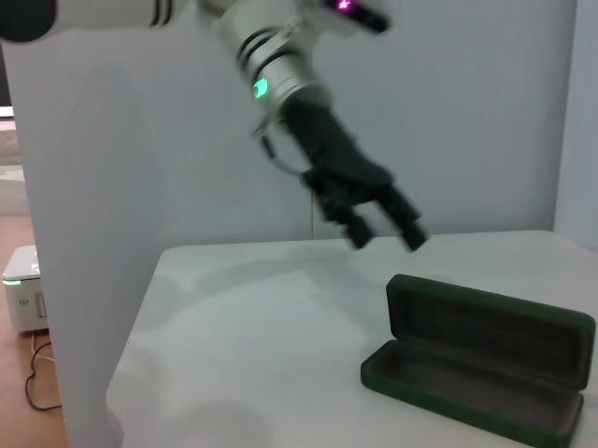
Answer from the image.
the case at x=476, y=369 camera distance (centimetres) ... 47.6
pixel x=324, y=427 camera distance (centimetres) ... 41.9
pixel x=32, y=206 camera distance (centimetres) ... 78.5
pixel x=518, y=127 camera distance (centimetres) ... 83.4
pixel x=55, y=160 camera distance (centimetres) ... 76.0
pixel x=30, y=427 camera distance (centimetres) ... 194.4
